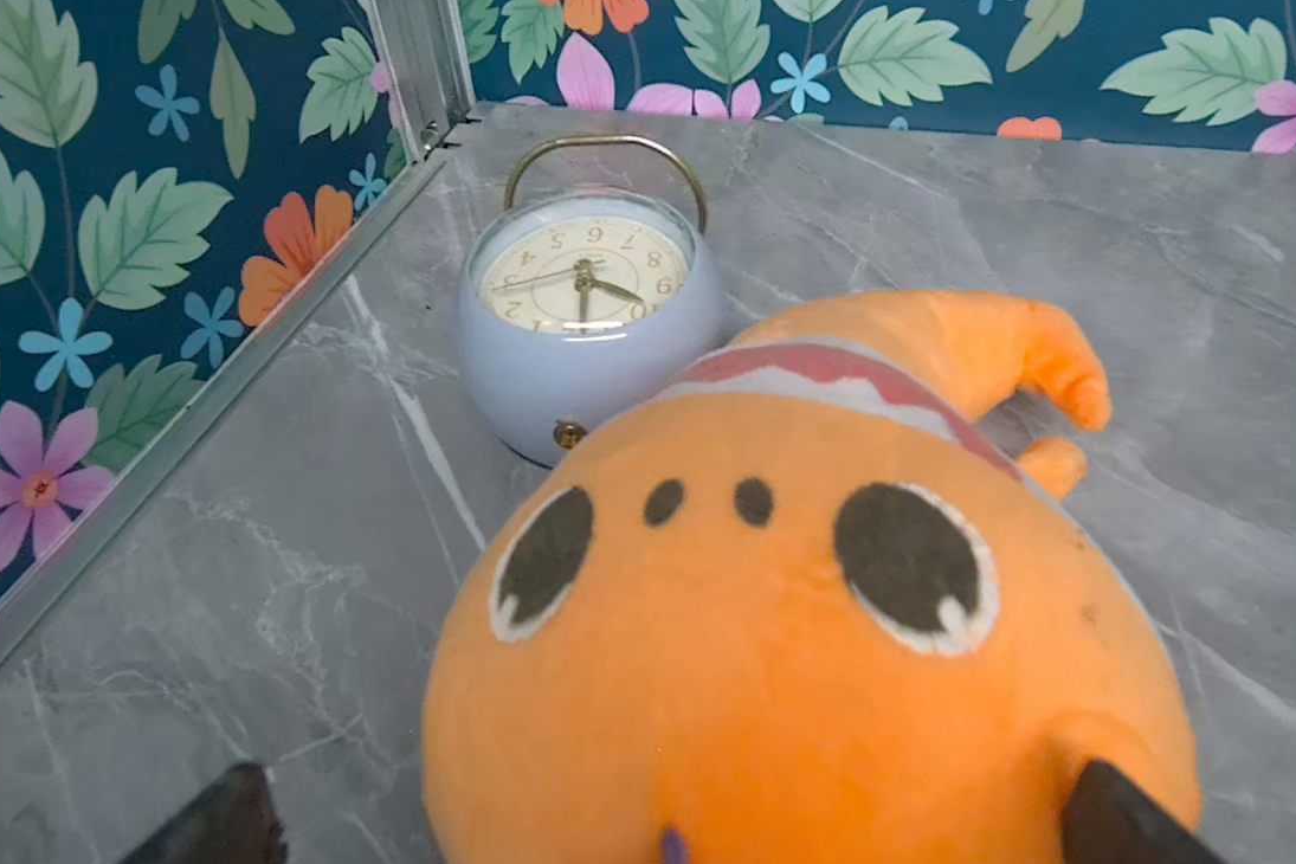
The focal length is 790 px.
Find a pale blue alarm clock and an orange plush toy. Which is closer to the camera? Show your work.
Pale blue alarm clock: at (590, 324), depth ~ 24.0 cm
Orange plush toy: at (804, 684), depth ~ 9.5 cm
Compare the depths: 9.5 < 24.0
Answer: orange plush toy
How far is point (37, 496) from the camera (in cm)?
29.4
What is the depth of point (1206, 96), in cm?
40.1
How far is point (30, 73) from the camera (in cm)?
27.8
